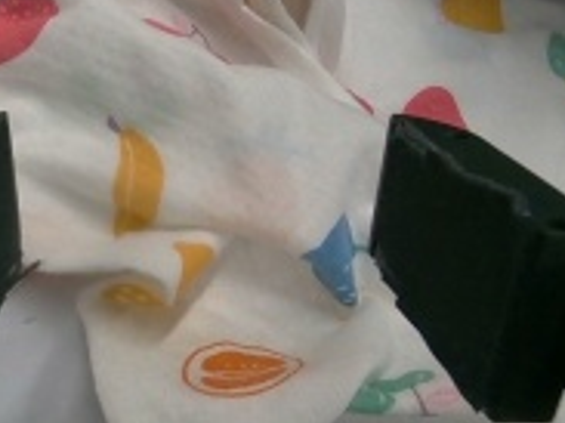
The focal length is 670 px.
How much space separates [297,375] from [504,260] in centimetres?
9.0

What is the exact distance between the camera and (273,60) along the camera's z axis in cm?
21.6

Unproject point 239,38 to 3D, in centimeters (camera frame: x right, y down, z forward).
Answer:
(-1.5, -5.5, 21.6)

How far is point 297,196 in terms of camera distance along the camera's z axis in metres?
0.182

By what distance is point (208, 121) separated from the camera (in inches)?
7.21

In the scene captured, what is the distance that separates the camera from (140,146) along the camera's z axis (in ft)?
0.587

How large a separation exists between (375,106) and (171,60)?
0.086 metres

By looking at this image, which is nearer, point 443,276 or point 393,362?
point 443,276

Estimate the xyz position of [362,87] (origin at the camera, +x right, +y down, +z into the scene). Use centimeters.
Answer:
(2.7, -4.3, 24.7)

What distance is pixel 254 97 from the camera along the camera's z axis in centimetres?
18.9

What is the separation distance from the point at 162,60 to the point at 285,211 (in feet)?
0.178

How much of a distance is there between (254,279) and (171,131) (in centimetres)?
4.7

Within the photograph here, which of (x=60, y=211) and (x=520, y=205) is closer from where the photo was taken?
(x=520, y=205)

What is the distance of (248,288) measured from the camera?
0.186m

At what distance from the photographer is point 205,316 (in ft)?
0.577

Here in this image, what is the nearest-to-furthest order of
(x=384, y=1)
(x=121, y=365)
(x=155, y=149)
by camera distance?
(x=121, y=365)
(x=155, y=149)
(x=384, y=1)

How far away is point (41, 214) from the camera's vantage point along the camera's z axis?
170 mm

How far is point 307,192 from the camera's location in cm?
18.3

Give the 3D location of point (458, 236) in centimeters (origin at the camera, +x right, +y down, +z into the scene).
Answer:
(2.3, 0.3, 9.8)

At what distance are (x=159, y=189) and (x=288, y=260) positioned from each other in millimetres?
41

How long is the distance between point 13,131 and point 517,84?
196mm

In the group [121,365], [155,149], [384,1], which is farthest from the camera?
[384,1]
